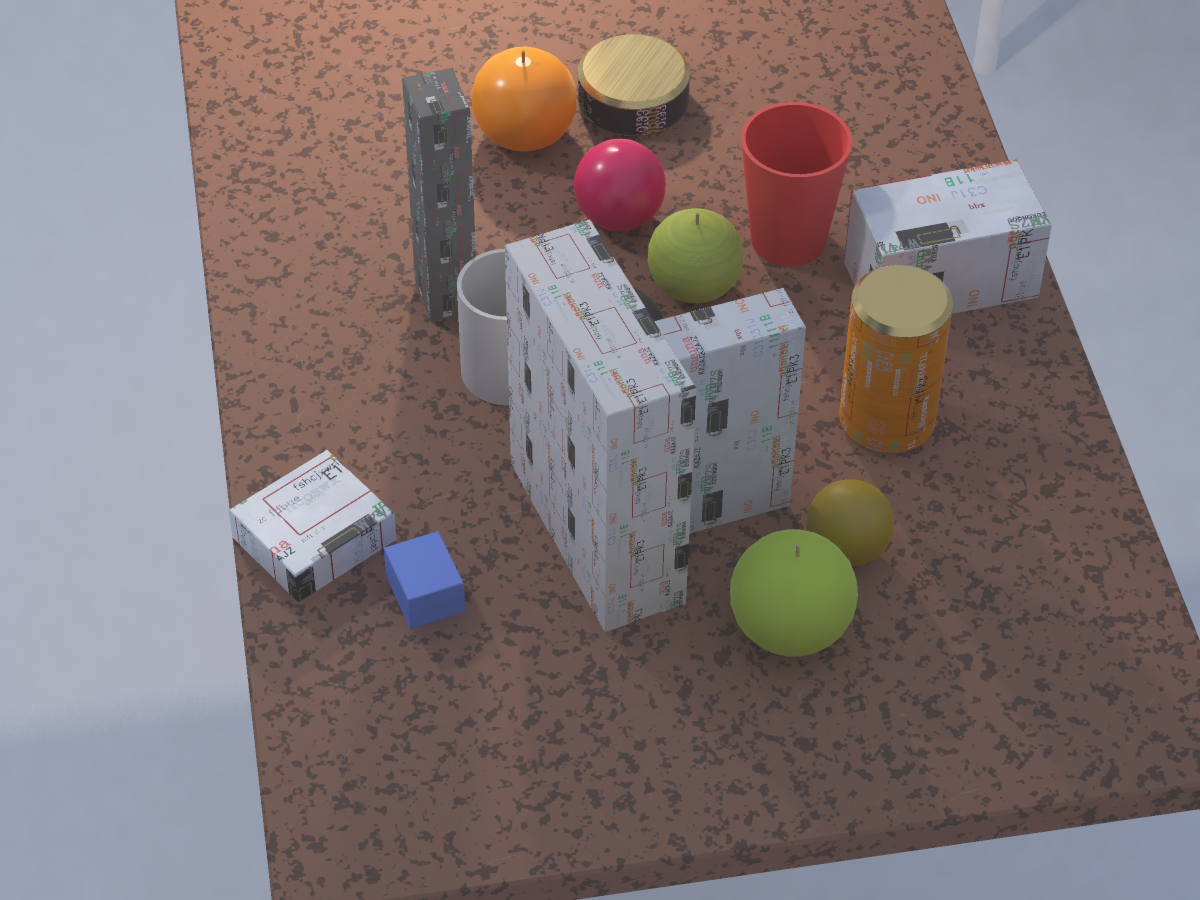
**Question:** Is pixel (870,527) less than 10ft from the camera?
[a] No
[b] Yes
**Answer:** b

**Question:** How far off is pixel (324,477) from whoever took this picture?
[a] 5.9ft
[b] 24.8ft
[c] 12.1ft
**Answer:** a

**Question:** I'd like the distance from the camera to the ball seen at (619,185).
[a] 3.0ft
[b] 1.4ft
[c] 6.4ft
[d] 13.4ft
**Answer:** c

**Question:** Is the box seen at (312,525) less than 7ft from the camera?
[a] Yes
[b] No
**Answer:** a

**Question:** Pixel (618,160) and pixel (224,556): which one is nearer to the camera?
[a] pixel (618,160)
[b] pixel (224,556)
**Answer:** a

**Question:** does the block seen at (424,579) exceed 2.4ft in distance from the camera
[a] Yes
[b] No
**Answer:** a

**Question:** What's the distance from my viewpoint to pixel (873,488)?
[a] 12.3ft
[b] 5.8ft
**Answer:** b

